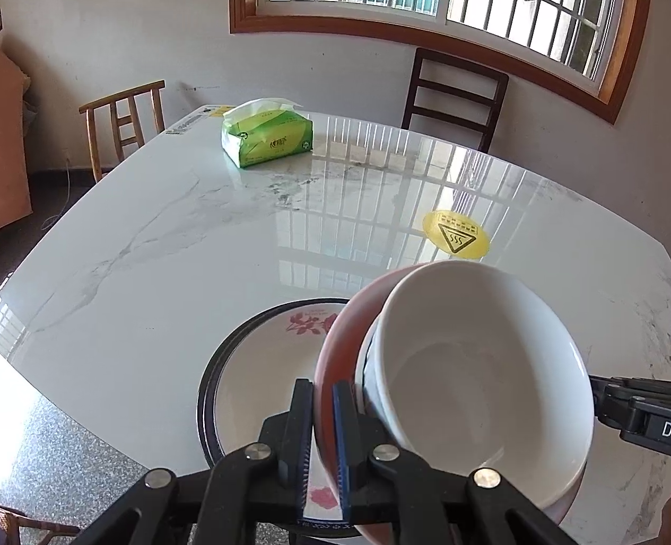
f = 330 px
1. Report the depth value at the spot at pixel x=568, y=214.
51.3 centimeters.
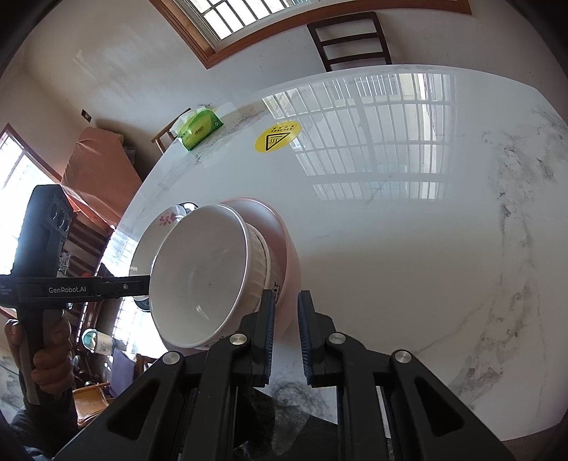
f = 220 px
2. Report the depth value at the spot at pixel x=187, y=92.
119.4 centimeters.
